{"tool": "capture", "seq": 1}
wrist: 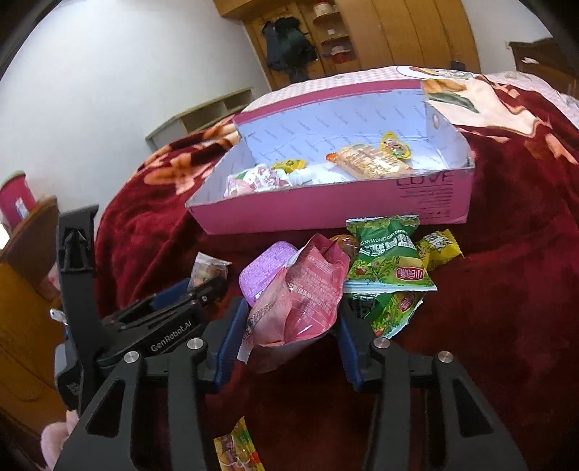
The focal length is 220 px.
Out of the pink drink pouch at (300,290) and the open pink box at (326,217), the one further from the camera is the open pink box.
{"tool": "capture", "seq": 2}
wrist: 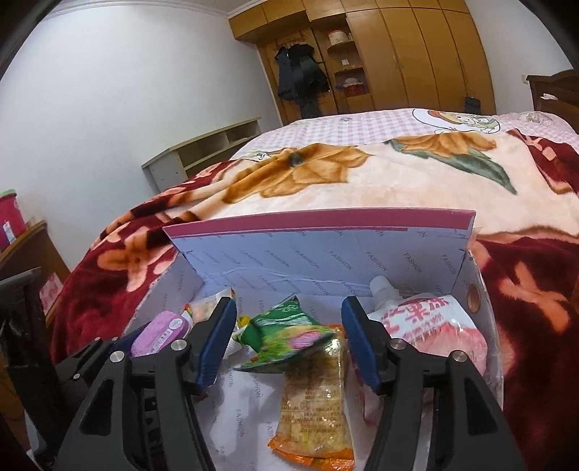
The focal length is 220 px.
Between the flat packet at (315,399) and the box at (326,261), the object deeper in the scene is the box.
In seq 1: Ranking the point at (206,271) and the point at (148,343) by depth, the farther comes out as the point at (206,271).
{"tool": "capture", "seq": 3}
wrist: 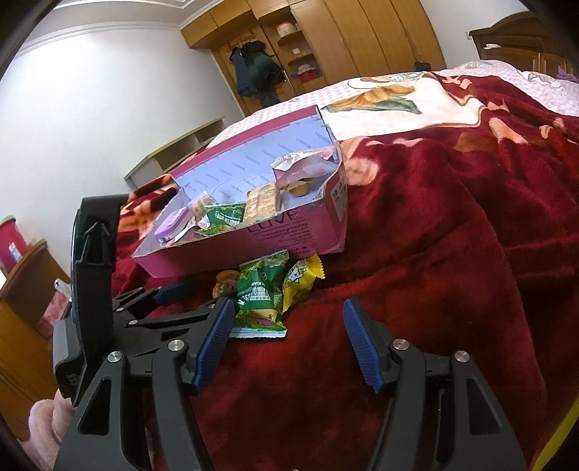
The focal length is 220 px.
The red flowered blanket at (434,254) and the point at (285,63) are 348.7cm apart.
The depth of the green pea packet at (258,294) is 16.0cm.
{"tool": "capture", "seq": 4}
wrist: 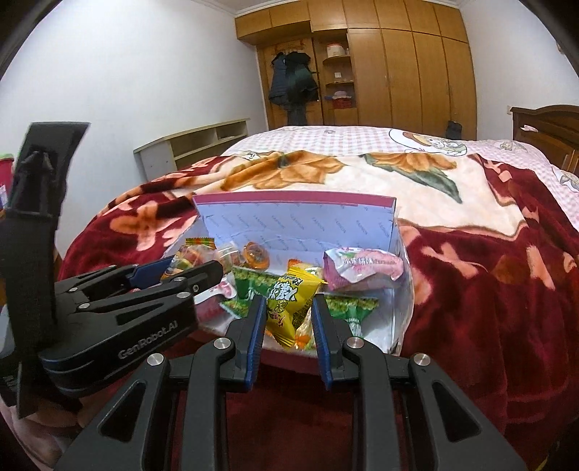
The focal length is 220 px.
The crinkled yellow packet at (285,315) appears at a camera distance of 11.4cm.
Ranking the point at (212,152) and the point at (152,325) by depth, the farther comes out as the point at (212,152).
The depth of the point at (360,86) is 208.4cm.
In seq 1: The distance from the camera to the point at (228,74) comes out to 202.1cm.
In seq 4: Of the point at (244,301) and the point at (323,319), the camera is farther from the point at (244,301).
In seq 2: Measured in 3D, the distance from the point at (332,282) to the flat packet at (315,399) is 10.0cm.
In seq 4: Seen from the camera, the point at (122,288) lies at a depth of 13.3cm.
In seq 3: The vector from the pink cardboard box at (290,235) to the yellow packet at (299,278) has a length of 3.4cm.
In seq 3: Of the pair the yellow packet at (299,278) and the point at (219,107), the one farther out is the point at (219,107).
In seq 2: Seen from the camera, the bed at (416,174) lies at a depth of 34.5cm.
